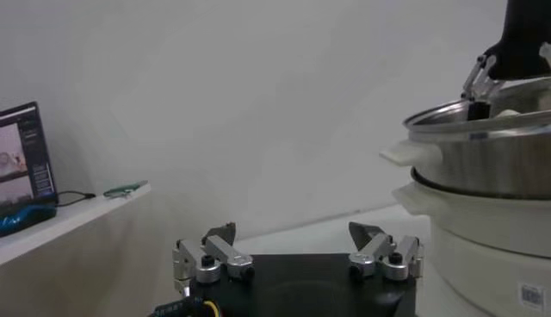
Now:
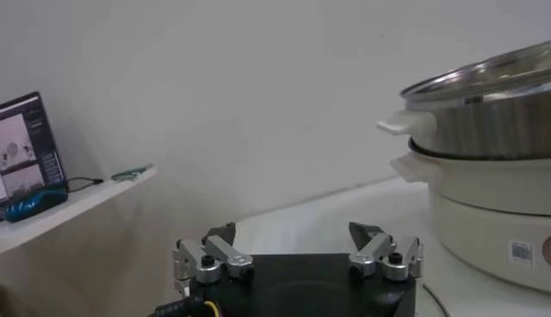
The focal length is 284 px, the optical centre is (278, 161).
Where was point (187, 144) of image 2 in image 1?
[184, 161]
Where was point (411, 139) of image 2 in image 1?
[414, 170]
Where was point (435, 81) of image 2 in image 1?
[438, 111]
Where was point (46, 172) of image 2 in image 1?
[36, 184]
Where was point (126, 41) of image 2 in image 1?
[130, 57]
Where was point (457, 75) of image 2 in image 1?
[460, 106]
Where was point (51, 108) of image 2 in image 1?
[47, 119]
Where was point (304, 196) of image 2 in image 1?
[300, 220]
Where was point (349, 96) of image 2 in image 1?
[349, 121]
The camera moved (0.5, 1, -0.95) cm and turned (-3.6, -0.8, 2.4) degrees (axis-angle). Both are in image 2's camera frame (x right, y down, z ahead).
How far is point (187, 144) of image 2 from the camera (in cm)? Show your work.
Same point in image 1: (184, 161)
Lens distortion: small
Corrected for the turn = (184, 161) rotated by (3.6, 0.8, -2.4) degrees = (188, 147)
Shift in y = 147 − 144 = 3 px, too small to triangulate
Depth ≈ 73.3 cm
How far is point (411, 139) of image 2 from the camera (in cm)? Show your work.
Same point in image 1: (414, 170)
Lens distortion: small
Corrected for the turn = (414, 170) rotated by (3.6, 0.8, -2.4) degrees = (419, 146)
Shift in x = 419 − 411 = 8 px, too small to triangulate
Depth ≈ 39.6 cm
